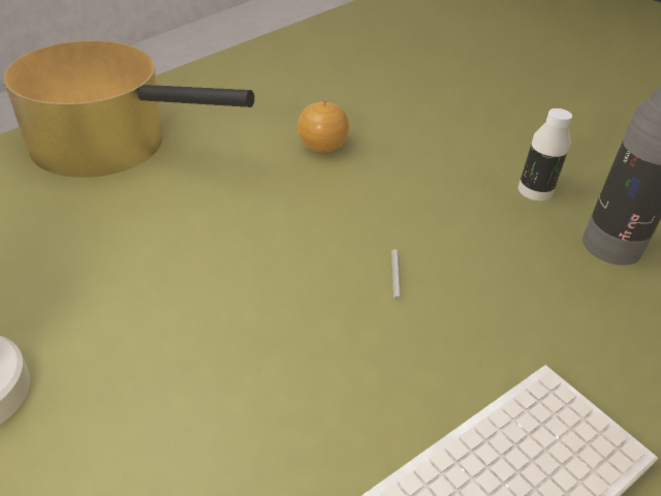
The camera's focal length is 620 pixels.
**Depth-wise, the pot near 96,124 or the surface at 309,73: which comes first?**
pot near 96,124

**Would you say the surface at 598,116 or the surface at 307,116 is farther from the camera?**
surface at 598,116

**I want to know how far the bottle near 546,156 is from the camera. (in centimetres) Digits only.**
84.5

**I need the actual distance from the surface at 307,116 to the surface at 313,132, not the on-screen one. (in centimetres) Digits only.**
2.7

